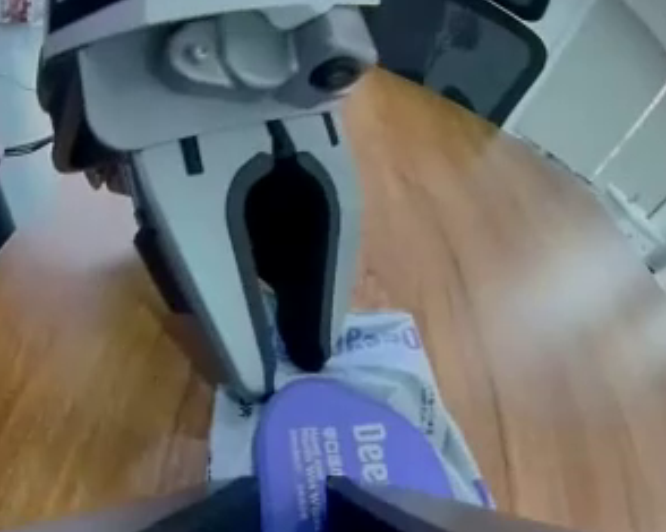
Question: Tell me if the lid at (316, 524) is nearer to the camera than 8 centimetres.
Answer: nope

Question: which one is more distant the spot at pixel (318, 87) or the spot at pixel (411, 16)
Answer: the spot at pixel (411, 16)

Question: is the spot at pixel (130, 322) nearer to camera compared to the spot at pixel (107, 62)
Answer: nope

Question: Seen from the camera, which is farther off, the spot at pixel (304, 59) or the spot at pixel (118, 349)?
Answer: the spot at pixel (118, 349)

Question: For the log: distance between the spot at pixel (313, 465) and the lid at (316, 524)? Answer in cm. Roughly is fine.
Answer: 2 centimetres

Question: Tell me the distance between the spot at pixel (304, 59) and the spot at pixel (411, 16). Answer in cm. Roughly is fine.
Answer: 90 centimetres

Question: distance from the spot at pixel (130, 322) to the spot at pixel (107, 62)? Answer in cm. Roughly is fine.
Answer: 12 centimetres

